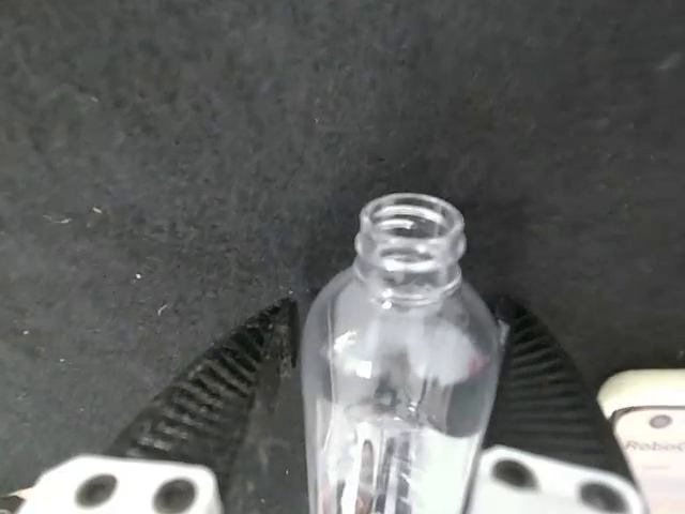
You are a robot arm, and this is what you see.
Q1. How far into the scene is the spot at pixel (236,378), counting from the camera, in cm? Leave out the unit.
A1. 10.1

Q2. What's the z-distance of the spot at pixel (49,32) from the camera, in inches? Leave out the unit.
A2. 3.9

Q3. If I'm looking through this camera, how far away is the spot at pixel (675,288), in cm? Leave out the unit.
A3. 11.0

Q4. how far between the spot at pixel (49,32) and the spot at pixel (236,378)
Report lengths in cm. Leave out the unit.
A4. 8.0

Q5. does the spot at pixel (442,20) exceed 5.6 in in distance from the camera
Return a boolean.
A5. false

